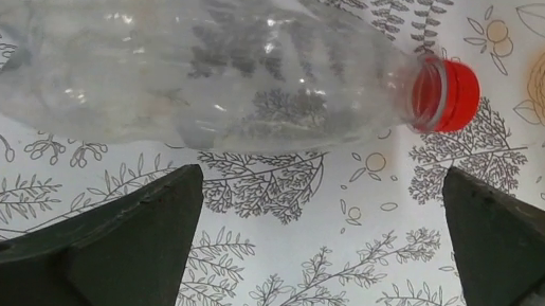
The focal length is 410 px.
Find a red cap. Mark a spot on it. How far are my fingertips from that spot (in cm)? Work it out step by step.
Where the fingertips would meet: at (320, 175), depth: about 14.9 cm
Red cap: at (461, 104), depth: about 15.9 cm
Ahead = object depth - fingertip depth = 15.9 - 14.9 = 1.0 cm
Right of the fingertips: about 5.5 cm
Down from the fingertips: about -2.6 cm
Total distance = sqrt(ahead^2 + right^2 + down^2) = sqrt(1.0^2 + 5.5^2 + (-2.6)^2) = 6.2 cm
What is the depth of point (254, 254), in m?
0.186
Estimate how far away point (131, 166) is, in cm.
17.2
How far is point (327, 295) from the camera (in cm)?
19.5
